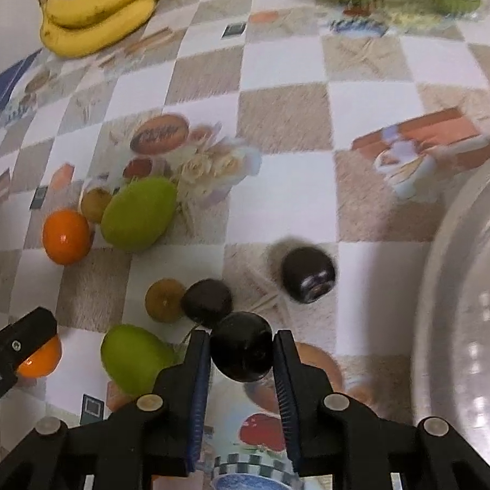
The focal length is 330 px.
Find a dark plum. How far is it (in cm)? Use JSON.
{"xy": [242, 353], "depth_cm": 11.1}
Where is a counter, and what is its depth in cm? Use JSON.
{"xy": [283, 110], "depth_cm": 21.7}
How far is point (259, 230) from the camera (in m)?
0.197
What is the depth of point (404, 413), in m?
0.141
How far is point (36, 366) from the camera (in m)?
0.158
